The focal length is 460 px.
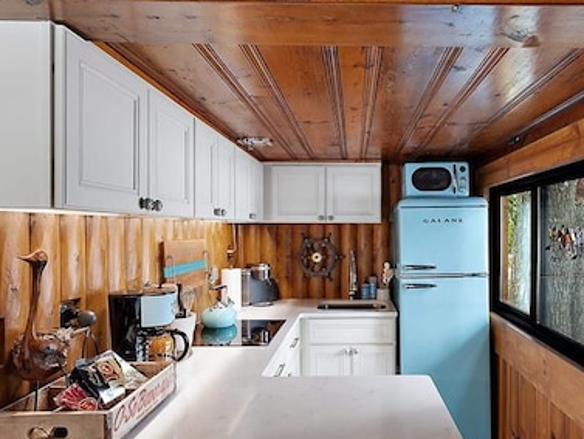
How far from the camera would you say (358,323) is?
333 centimetres

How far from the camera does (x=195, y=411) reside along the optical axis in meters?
1.60

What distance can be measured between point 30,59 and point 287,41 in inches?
24.3

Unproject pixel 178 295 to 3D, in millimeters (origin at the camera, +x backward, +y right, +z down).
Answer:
(-2456, -555, 390)

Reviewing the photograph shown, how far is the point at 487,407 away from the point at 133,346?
2.36 meters

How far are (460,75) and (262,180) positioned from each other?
7.45ft

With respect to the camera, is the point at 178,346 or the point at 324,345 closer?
the point at 178,346

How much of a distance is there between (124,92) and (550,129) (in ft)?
6.37

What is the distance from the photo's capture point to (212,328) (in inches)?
113

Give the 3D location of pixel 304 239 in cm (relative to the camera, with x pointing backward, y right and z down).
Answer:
(-402, 13, 18)

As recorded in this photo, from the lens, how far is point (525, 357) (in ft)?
8.00

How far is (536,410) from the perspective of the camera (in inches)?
92.9

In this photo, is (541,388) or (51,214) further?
(541,388)

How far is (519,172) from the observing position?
2.59 metres

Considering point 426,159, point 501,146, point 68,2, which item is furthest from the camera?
point 426,159

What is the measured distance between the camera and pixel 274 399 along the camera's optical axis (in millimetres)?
1656

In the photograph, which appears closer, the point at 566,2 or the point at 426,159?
the point at 566,2

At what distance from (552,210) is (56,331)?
93.3 inches

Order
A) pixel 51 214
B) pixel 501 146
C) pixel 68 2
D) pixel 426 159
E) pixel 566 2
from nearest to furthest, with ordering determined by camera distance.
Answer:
pixel 566 2 < pixel 68 2 < pixel 51 214 < pixel 501 146 < pixel 426 159

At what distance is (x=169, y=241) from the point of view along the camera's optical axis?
260cm

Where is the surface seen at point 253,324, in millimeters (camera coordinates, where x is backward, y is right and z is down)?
(-3030, -232, 683)

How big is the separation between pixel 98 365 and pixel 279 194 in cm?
235

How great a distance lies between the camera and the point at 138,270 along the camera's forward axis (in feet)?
7.55
